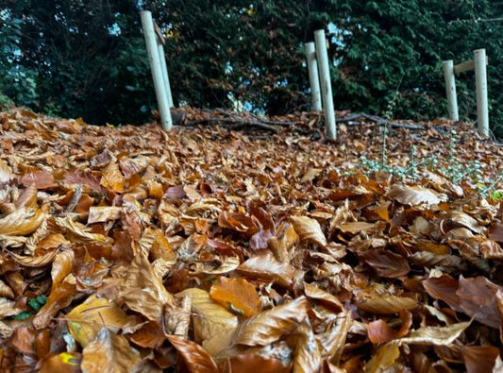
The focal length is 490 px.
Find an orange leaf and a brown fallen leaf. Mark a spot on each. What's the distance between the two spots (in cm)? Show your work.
Orange leaf: at (236, 296), depth ≈ 49.1 cm
Brown fallen leaf: at (272, 323), depth ≈ 44.2 cm
Difference across the image ≈ 3.6 cm
Depth difference = 49.1 - 44.2 = 4.9 cm
Total distance = √(difference across the image² + depth difference²) = √(3.6² + 4.9²) = 6.1 cm
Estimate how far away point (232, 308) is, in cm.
48.4
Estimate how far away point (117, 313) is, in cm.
47.1
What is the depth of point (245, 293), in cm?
49.3
